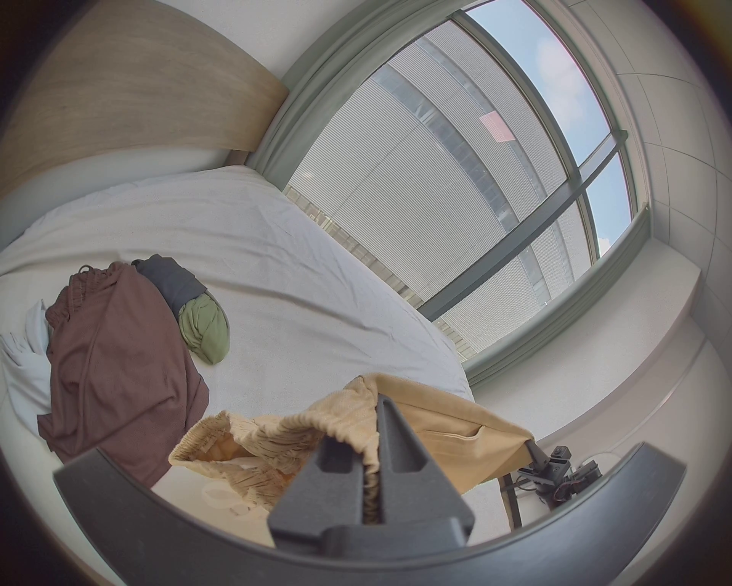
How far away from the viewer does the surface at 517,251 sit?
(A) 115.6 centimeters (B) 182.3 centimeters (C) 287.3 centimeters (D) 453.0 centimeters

A

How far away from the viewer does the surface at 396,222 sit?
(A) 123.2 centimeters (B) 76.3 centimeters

A

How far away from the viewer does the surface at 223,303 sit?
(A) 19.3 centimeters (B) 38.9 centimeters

B

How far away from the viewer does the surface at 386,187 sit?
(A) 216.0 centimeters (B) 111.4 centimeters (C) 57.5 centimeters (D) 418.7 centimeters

B

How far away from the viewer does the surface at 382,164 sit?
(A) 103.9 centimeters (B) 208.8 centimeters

A

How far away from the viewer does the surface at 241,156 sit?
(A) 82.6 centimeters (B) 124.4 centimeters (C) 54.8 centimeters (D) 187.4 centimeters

A

